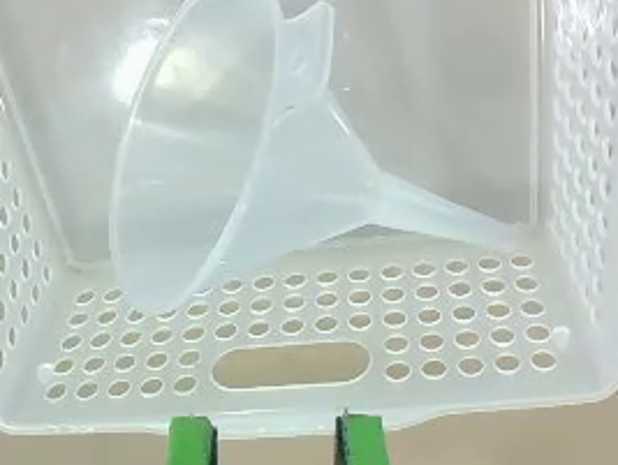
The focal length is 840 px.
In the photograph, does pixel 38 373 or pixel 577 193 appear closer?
pixel 577 193

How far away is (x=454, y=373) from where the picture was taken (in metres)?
0.27

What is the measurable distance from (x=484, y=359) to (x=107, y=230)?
0.15 meters

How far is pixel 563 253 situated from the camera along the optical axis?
0.29 m

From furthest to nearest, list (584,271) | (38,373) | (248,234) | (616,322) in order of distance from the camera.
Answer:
(248,234) > (38,373) > (584,271) > (616,322)

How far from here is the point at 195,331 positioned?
0.985ft

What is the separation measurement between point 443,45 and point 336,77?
0.04 m

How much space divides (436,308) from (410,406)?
0.147 feet

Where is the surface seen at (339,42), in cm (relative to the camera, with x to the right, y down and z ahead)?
(1.0, -6.3, 27.3)

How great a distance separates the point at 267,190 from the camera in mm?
304

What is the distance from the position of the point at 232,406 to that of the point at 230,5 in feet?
0.43

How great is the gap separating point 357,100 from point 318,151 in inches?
0.95

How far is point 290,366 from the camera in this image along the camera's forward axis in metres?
0.29

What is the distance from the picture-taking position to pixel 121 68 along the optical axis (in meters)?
0.28

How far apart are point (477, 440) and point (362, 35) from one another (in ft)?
0.68

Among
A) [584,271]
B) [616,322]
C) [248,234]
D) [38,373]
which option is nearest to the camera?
[616,322]

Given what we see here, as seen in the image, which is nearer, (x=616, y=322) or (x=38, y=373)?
(x=616, y=322)

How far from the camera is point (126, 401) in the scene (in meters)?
0.28

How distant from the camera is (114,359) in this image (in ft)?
0.96

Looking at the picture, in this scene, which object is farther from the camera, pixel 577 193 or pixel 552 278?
pixel 552 278

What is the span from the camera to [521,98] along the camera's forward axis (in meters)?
0.28

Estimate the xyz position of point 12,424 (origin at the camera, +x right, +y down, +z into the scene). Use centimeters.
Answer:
(-10.2, 6.6, 27.2)

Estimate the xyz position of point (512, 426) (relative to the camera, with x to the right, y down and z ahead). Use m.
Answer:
(0.096, 0.090, 0.378)
